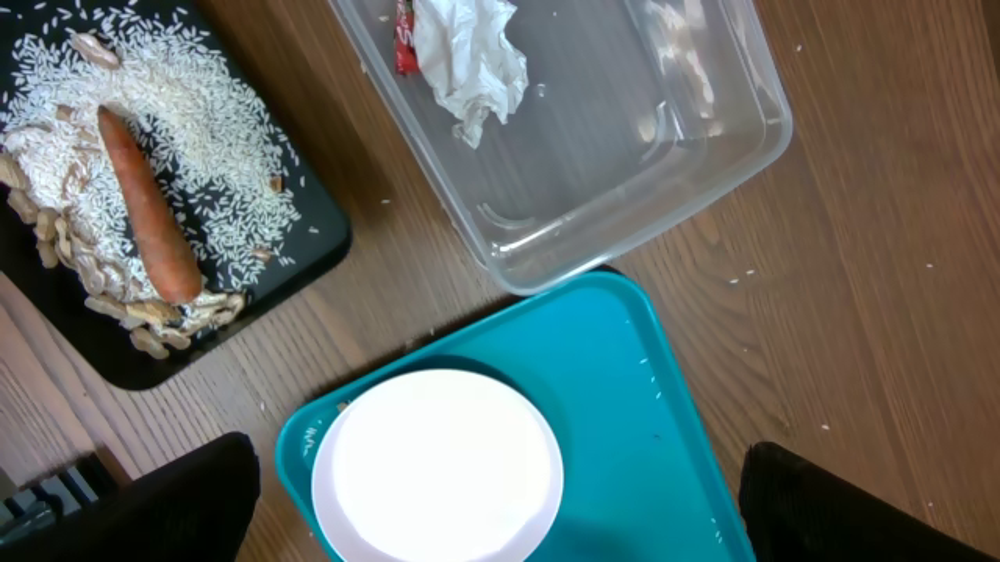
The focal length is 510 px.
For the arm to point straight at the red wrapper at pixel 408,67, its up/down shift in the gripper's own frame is 54 millimetres up.
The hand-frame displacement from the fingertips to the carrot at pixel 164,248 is 209 millimetres to the left, 46 millimetres down and 218 millimetres forward.
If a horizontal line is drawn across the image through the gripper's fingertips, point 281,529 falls below it.
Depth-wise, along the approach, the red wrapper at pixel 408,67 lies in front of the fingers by 278 millimetres.
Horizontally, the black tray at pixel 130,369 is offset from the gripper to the left.
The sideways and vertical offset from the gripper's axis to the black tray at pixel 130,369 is 249 millimetres to the left and 128 millimetres down.
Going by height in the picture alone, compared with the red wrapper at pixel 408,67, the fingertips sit lower.
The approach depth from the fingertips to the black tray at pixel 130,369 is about 205 millimetres.
